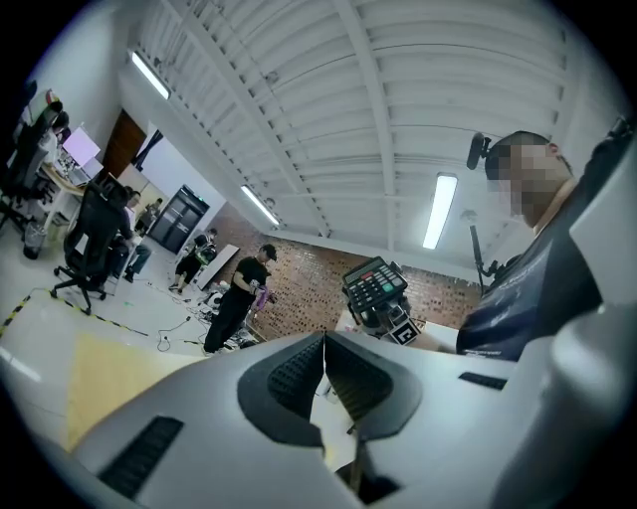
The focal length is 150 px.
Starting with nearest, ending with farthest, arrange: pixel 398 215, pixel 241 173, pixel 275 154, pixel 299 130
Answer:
pixel 299 130
pixel 275 154
pixel 398 215
pixel 241 173

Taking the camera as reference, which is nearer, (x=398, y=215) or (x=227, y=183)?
(x=398, y=215)

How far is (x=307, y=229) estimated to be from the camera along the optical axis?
4084mm

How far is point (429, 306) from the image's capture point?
212.7cm

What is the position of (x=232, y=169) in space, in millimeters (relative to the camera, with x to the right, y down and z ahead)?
(-2036, -1997, 2854)

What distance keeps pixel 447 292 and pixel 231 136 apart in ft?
15.479

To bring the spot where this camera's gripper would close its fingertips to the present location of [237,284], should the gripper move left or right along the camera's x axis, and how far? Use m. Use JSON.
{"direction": "left", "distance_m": 1.013}

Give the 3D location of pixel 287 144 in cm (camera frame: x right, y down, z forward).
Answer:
(-52.5, -170.2, 193.8)

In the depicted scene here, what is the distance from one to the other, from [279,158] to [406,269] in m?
2.898

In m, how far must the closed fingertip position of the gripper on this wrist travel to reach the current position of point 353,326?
2.482

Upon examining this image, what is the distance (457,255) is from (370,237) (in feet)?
5.857

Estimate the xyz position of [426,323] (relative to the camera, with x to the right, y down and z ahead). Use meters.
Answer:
(1.430, 0.916, 1.723)

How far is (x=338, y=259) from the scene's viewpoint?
128.39 inches

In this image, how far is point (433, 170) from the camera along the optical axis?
138.4 cm

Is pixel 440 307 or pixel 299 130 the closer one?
pixel 299 130

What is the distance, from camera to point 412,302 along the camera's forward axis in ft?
7.458

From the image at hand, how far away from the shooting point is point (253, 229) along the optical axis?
16.887 ft

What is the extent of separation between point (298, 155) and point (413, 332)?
2556 mm

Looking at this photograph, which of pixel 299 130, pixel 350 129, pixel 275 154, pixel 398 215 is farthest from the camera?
pixel 398 215

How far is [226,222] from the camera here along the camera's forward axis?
257.31 inches

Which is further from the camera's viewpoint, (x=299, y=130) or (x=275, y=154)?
(x=275, y=154)

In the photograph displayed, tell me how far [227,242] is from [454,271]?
708.2cm

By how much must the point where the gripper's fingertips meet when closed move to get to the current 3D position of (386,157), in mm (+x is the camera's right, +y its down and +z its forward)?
(690, -1129, 1270)

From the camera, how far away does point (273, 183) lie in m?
2.923

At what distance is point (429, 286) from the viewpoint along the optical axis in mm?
2275

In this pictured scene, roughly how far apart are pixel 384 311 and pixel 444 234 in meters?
2.628

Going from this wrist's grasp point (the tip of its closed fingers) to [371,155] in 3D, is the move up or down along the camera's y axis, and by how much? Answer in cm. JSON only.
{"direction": "up", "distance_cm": 131.7}
